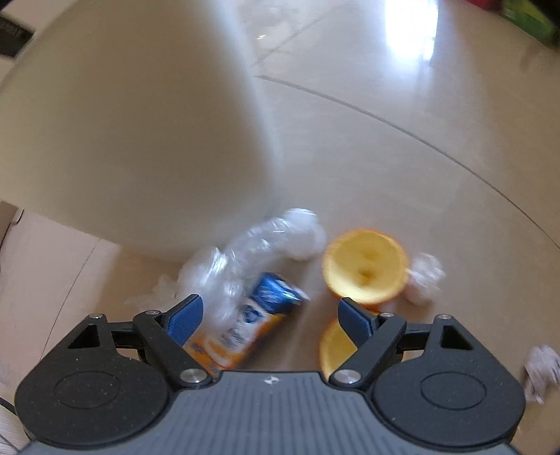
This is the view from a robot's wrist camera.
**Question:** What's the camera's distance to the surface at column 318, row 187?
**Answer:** approx. 312 millimetres

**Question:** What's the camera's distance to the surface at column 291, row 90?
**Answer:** approx. 379 millimetres

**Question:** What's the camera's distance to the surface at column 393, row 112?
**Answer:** approx. 318 millimetres

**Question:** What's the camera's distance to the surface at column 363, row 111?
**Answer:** approx. 333 millimetres

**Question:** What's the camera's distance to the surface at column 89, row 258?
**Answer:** approx. 362 millimetres

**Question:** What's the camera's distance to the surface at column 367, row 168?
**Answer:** approx. 303 millimetres

